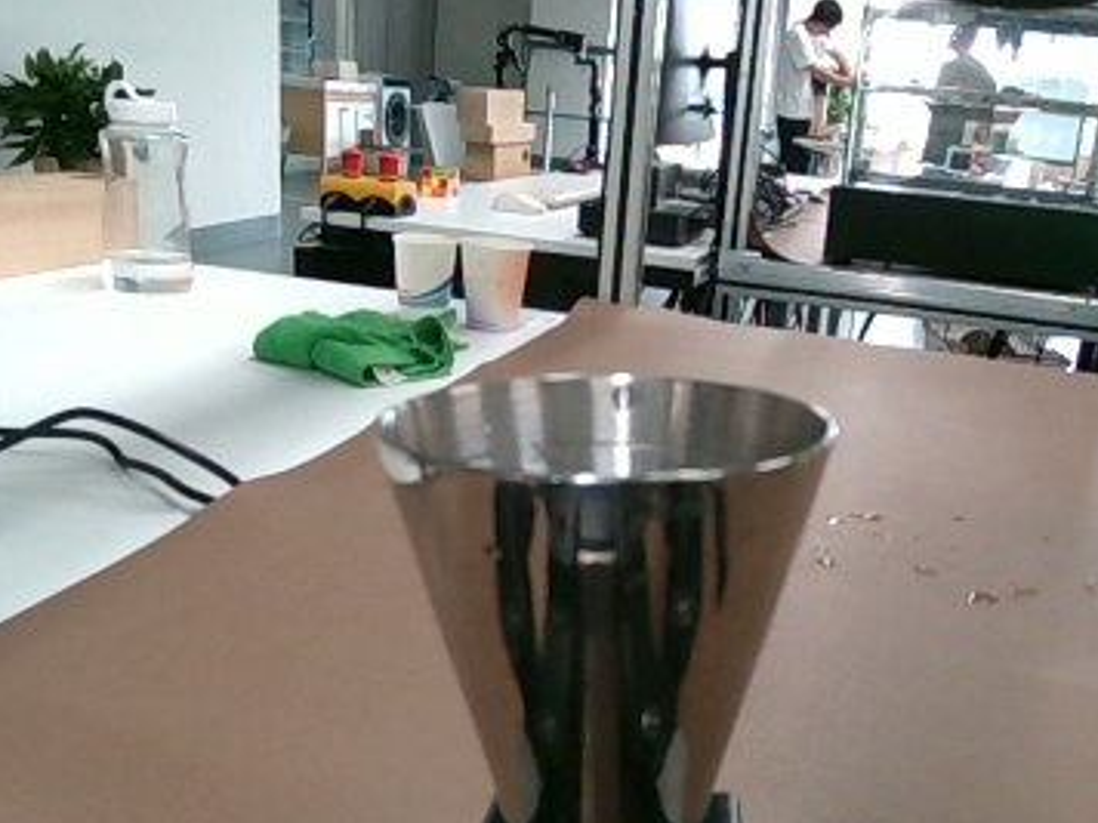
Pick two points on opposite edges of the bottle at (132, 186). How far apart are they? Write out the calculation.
Real size: about 7.8 cm
Edges: (105, 188), (182, 184)
Size in the image = sqrt((182 - 105)^2 + (188 - 184)^2) = 77 px
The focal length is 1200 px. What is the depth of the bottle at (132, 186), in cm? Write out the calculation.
Distance = focal length * real size / size in the image = 1200 * 7.8 / 77 = 121.6 cm
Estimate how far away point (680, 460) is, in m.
0.148
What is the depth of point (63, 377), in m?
0.911
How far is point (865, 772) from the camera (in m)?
0.466
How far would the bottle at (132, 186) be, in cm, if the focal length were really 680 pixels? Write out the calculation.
Distance = focal length * real size / size in the image = 680 * 7.8 / 77 = 68.9 cm
